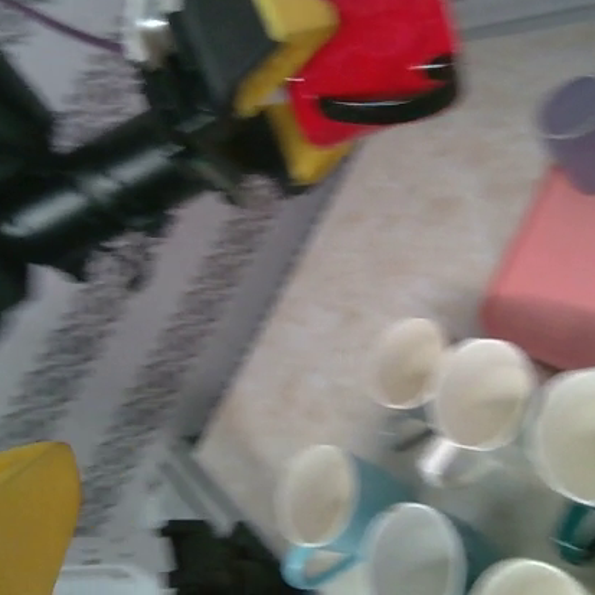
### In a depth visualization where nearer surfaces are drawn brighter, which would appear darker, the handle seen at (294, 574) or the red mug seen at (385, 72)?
The handle

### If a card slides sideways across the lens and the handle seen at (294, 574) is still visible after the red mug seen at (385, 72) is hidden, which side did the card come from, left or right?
Right

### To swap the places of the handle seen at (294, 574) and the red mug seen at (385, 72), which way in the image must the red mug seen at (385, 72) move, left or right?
Left

